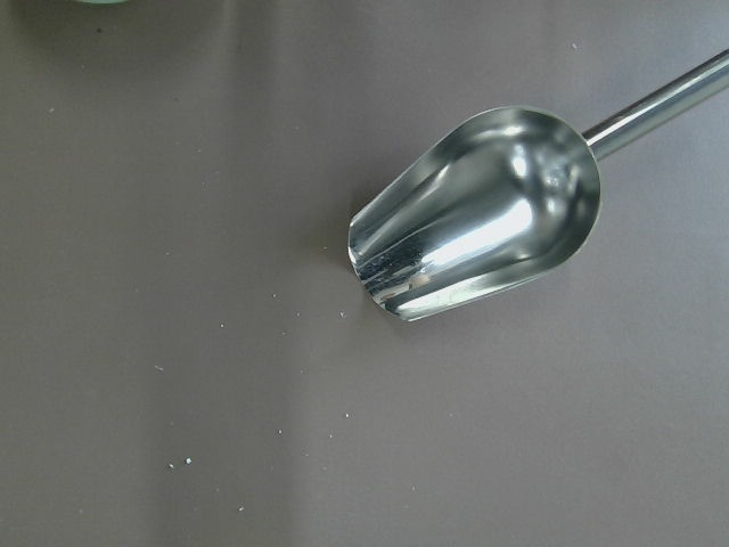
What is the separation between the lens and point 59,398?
32.8 centimetres

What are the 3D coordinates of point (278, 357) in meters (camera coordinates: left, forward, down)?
(0.055, 0.330, 0.053)

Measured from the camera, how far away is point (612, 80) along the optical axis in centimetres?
33.4

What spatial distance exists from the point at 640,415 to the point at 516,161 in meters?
0.180

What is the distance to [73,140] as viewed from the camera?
1.081 feet

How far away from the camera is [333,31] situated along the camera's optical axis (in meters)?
0.332

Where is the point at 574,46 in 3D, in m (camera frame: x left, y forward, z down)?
(-0.132, 0.334, -0.143)

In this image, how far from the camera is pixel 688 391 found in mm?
332

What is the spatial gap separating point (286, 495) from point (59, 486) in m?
0.141

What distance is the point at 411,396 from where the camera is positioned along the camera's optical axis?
33.0cm

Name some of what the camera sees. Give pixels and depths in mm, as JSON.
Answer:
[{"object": "metal scoop", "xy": [478, 217], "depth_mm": 304}]

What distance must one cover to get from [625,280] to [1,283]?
39.2 centimetres

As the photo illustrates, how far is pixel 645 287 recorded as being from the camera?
0.332 metres

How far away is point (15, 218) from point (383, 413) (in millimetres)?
261

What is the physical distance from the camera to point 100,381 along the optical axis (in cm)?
32.8
